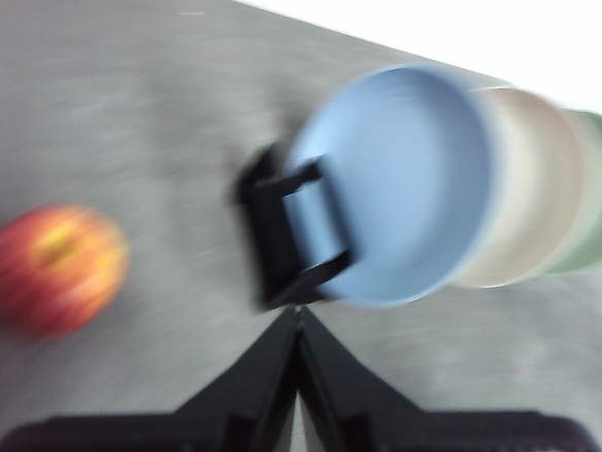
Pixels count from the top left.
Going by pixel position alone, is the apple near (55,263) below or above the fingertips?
above
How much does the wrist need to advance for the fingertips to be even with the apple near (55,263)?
142 millimeters
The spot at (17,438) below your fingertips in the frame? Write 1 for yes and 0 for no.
1
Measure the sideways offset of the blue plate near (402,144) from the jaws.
96 millimeters to the right
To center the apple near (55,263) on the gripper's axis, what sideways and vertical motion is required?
140 millimeters to the left, 44 millimeters down
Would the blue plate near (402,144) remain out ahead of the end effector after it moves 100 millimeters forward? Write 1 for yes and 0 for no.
1
